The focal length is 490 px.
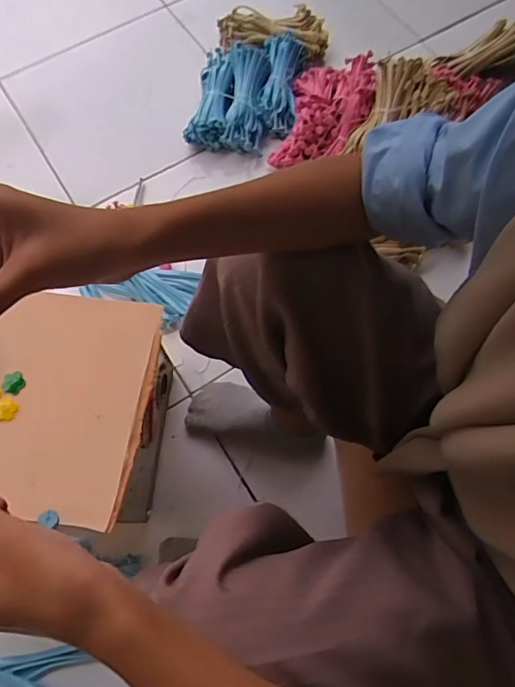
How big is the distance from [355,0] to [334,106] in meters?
0.626

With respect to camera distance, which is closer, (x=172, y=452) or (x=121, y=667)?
(x=121, y=667)

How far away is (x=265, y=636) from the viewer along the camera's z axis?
29.0cm

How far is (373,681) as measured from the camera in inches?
12.20

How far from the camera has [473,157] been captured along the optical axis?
28.6 centimetres

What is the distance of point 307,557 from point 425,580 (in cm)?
9.1

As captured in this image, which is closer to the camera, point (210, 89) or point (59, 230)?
point (59, 230)

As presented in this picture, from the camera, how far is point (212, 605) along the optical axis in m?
0.295

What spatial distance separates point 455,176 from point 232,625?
0.303m

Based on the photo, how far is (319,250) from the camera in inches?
14.63

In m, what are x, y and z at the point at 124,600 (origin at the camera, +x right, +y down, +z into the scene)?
(-0.065, 0.126, 0.239)

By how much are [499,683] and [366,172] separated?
15.74 inches

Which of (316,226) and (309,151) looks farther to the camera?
(309,151)

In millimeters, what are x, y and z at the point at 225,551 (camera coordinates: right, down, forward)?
(-21, 141, 329)

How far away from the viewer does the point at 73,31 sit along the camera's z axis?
50.00 inches

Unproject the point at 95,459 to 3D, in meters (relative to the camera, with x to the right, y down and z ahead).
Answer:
(-0.160, 0.115, 0.481)

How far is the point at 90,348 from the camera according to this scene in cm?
51.0

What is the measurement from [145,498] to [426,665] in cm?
44.1

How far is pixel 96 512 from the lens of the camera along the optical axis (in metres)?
0.456

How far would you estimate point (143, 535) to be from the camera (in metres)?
0.670

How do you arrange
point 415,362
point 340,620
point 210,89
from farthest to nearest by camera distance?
1. point 210,89
2. point 415,362
3. point 340,620

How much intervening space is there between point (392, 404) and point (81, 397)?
1.032ft

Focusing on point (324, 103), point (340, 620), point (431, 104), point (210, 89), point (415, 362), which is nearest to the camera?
point (340, 620)
